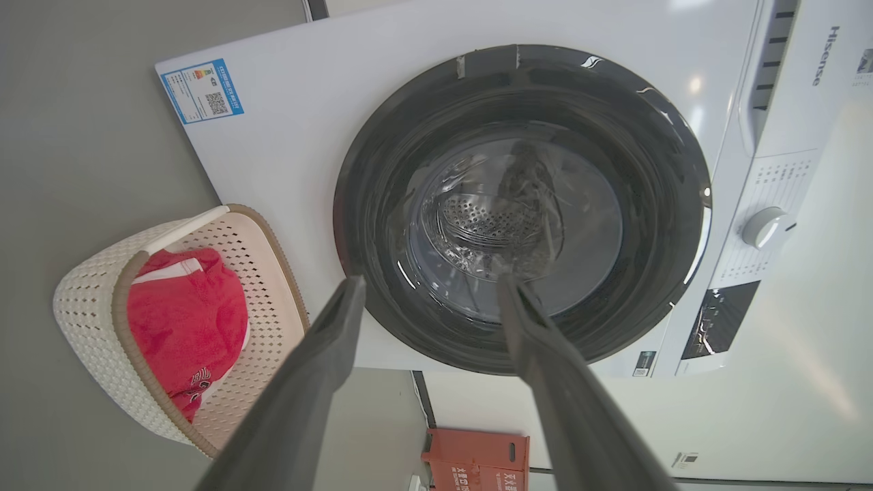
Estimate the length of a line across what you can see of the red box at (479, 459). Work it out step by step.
Physical size ≈ 41.4 cm
Edges: (422, 459), (527, 459)
Size in the image = 527 − 422 = 105 px
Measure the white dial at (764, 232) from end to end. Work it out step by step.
Physical size ≈ 5.1 cm
Edges: (754, 246), (781, 209)
Size in the image = √((781 − 754)² + (246 − 209)²) = 46 px
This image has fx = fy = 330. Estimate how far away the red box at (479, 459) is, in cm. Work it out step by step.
Distance = focal length × physical size / size in the image = 330 × 41.4 / 105 = 130.1 cm
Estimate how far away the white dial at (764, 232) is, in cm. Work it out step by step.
Distance = focal length × physical size / size in the image = 330 × 5.1 / 46 = 36.6 cm
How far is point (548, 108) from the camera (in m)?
0.368
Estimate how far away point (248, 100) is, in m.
0.432
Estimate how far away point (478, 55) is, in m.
0.338
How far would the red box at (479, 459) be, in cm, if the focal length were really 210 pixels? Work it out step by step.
Distance = focal length × physical size / size in the image = 210 × 41.4 / 105 = 82.8 cm
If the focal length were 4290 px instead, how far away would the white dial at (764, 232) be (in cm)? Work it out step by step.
Distance = focal length × physical size / size in the image = 4290 × 5.1 / 46 = 475.6 cm
